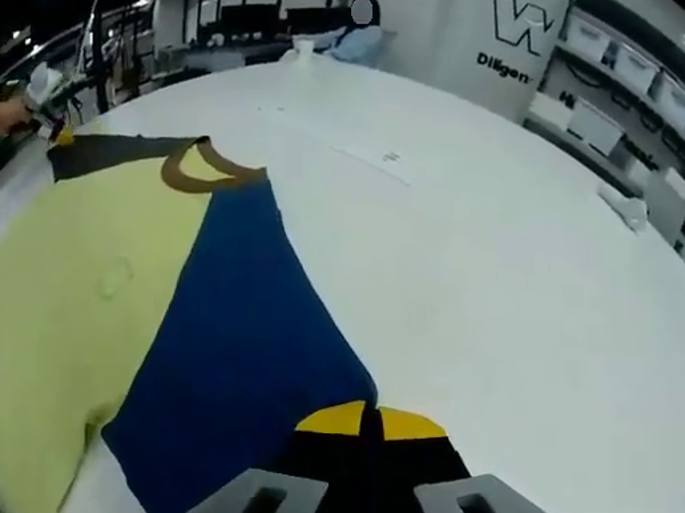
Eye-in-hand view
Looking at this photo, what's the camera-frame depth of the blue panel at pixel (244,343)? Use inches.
5.1 in

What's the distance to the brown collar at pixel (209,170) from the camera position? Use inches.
9.3 in

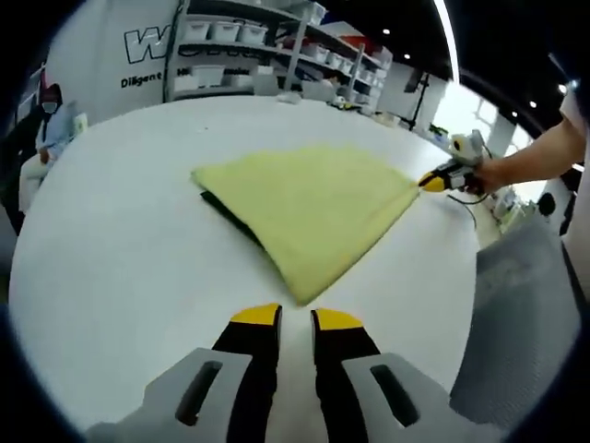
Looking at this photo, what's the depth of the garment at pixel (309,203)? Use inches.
9.2 in

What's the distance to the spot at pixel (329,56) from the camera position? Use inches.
90.6 in

